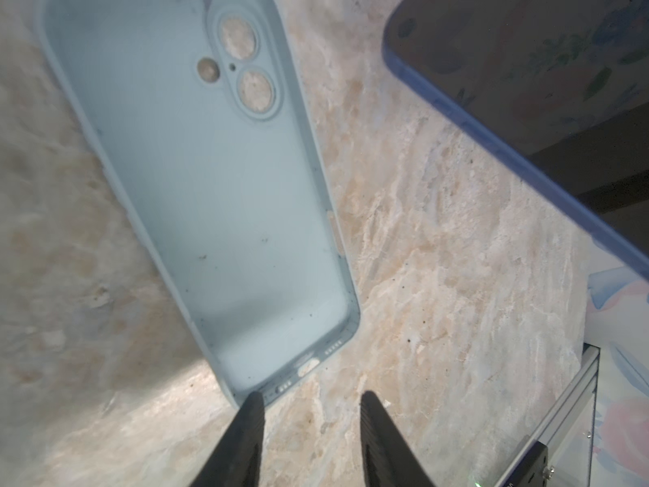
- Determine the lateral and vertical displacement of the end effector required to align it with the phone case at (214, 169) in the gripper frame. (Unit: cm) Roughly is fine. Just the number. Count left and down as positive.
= (4, -7)
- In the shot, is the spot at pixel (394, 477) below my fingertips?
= yes
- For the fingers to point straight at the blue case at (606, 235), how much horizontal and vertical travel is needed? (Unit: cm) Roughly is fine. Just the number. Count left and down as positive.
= (-9, -5)
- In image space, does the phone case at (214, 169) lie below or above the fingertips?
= above
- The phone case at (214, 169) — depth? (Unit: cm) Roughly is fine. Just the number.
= 11
